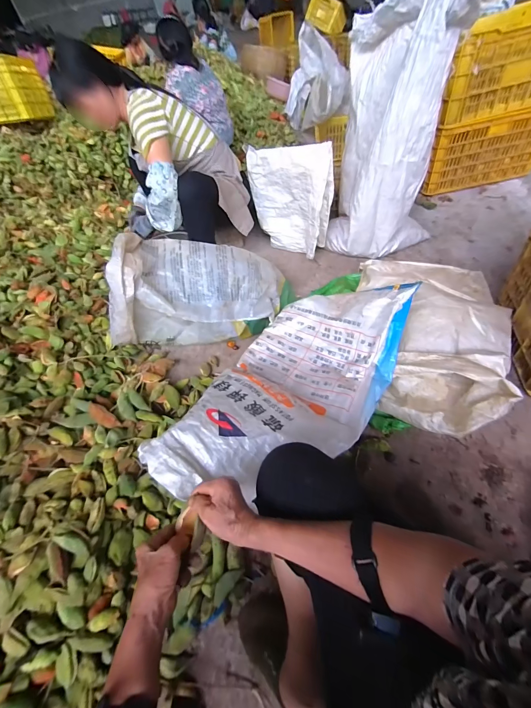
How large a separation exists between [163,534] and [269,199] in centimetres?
137.2

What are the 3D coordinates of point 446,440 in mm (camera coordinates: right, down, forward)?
(522, 251, 866)

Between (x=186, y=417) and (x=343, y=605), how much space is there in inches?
16.58

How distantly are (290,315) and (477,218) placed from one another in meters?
1.18

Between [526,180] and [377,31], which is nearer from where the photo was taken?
[377,31]

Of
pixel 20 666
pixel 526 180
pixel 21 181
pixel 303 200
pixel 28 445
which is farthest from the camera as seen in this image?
pixel 21 181

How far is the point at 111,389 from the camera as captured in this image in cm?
105.2

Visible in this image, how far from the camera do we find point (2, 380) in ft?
3.26

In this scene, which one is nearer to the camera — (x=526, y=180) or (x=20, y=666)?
(x=20, y=666)

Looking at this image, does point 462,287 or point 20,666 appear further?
point 462,287

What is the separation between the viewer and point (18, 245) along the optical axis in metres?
1.54

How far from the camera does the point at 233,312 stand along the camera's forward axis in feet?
3.54

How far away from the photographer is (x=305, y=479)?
0.46 m

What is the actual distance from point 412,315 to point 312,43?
5.474 feet

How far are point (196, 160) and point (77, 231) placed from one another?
908 millimetres

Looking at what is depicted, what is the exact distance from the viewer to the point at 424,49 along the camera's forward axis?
2.863 ft

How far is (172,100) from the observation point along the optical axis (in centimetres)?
108.9

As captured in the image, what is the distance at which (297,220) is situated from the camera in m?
1.40

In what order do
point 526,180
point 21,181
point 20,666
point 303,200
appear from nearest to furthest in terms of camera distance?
point 20,666 < point 303,200 < point 526,180 < point 21,181

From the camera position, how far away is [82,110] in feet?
3.68

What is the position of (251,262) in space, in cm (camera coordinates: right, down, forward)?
(-5.0, -33.5, 110.4)

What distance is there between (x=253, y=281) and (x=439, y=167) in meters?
1.33

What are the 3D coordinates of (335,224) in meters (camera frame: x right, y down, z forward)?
(0.346, -0.634, 1.476)
